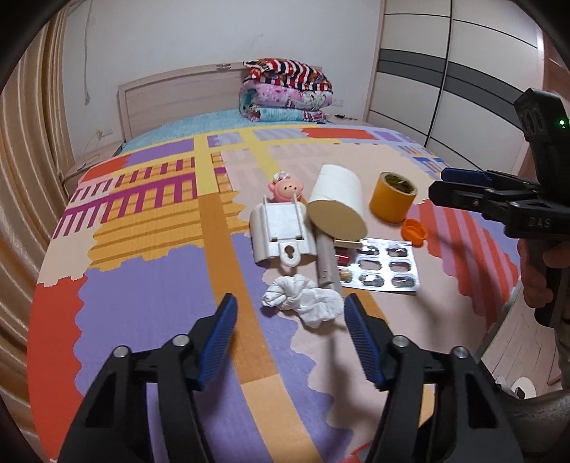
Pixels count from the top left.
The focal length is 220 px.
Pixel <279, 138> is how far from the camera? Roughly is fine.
37 centimetres
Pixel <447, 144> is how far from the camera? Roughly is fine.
135 centimetres
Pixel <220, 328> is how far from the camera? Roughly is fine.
9 centimetres
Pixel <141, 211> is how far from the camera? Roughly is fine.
20 centimetres
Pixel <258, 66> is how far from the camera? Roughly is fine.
114 centimetres
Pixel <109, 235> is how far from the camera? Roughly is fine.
17 centimetres
